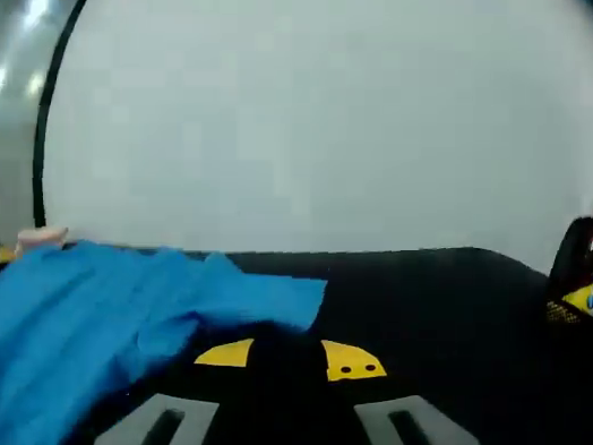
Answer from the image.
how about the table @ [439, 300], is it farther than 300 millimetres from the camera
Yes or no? no
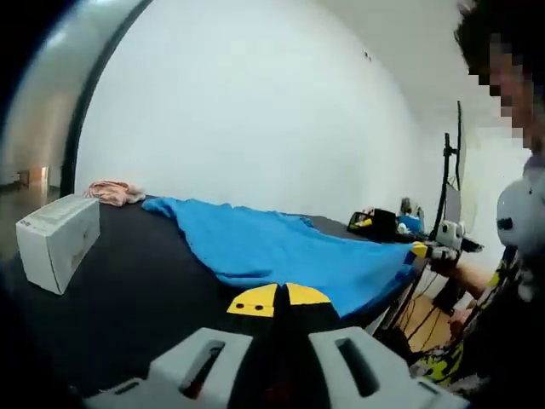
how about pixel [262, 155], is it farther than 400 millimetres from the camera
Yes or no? yes
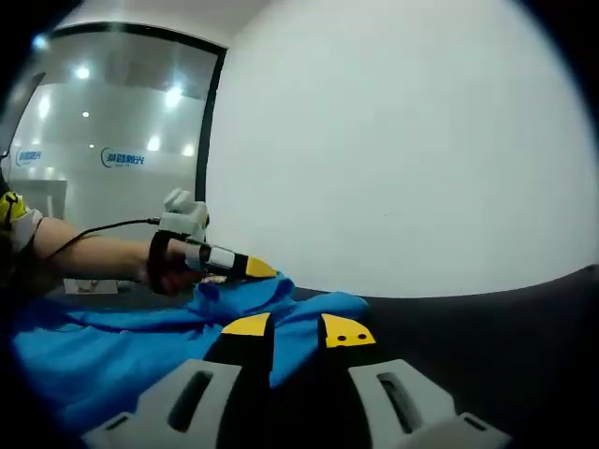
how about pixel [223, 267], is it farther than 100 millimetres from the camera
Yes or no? yes
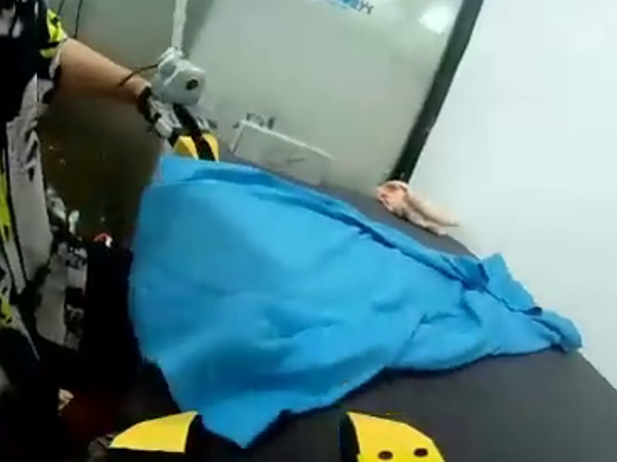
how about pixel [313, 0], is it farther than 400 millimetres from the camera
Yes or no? yes
